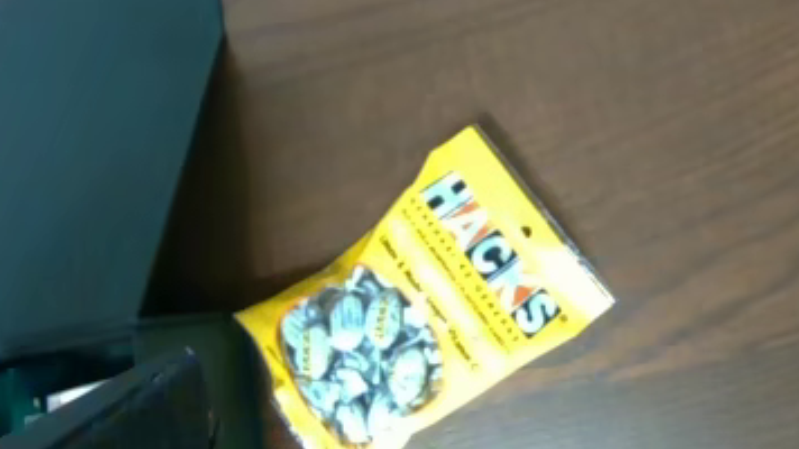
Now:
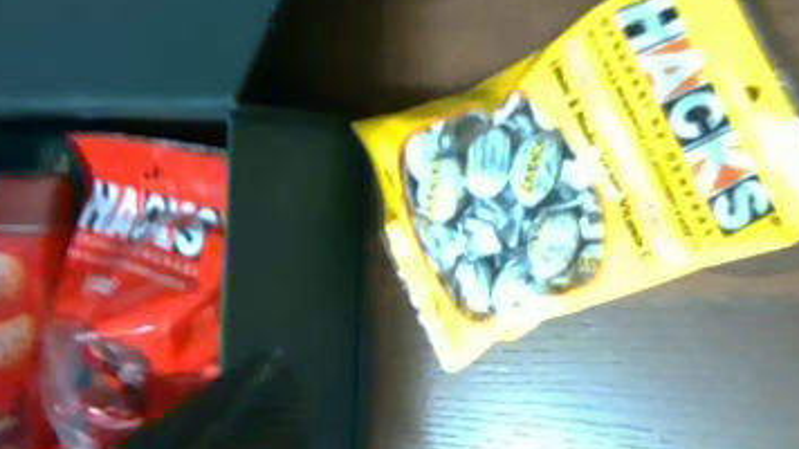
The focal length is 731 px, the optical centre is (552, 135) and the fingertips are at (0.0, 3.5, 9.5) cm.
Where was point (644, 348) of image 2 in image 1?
[493, 440]
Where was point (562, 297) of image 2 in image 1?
[420, 414]
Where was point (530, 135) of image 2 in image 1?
[376, 294]
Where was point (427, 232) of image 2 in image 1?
[308, 388]
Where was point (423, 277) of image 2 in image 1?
[311, 427]
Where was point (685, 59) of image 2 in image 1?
[476, 216]
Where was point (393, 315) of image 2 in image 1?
out of view
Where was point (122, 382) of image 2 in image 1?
out of view
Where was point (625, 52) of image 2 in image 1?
[431, 220]
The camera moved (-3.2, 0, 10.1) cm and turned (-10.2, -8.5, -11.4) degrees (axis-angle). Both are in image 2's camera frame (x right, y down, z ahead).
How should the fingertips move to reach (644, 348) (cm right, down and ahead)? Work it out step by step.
Same point in image 1: (493, 440)
Lens distortion: small
Without the rotation = (493, 440) rotated by (10.2, 8.5, 11.4) degrees = (558, 290)
Shift in x = 558 - 644 = -86 px
Pixels from centre = 558 - 552 = 6 px
Depth = (focal length · move right - pixels from centre · move ahead) / shift = (731 · (-3.2) - 6 · 10.1) / (-86) = (-2339.2 - 60.6) / (-86) = -2399.8 / (-86) = 27.9 cm
Right of the camera = (x - centre x) · depth / focal length = (644 - 552) · 27.9 / 731 = 3.5 cm
Down from the camera = (y - centre y) · depth / focal length = (348 - 135) · 27.9 / 731 = 8.1 cm
Offset = (right, down, depth) - fingertips = (3.5, 8.1, 27.9) - (0.0, 3.5, 9.5) = (3.5, 4.6, 18.4) cm
If I closed now, would that point be between the fingertips? no
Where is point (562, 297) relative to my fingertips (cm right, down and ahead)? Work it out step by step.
Same point in image 1: (420, 414)
Lens distortion: small
Without the rotation = (420, 414) rotated by (10.2, 8.5, 11.4) degrees = (496, 251)
Shift in x = 496 - 562 = -66 px
Pixels from centre = 496 - 552 = -56 px
Depth = (focal length · move right - pixels from centre · move ahead) / shift = (731 · (-3.2) - (-56) · 10.1) / (-66) = (-2339.2 - (-565.6)) / (-66) = -1773.6 / (-66) = 26.9 cm
Right of the camera = (x - centre x) · depth / focal length = (562 - 552) · 26.9 / 731 = 0.4 cm
Down from the camera = (y - centre y) · depth / focal length = (297 - 135) · 26.9 / 731 = 6.0 cm
Offset = (right, down, depth) - fingertips = (0.4, 6.0, 26.9) - (0.0, 3.5, 9.5) = (0.4, 2.5, 17.4) cm
If I closed now, would that point be between the fingertips? no
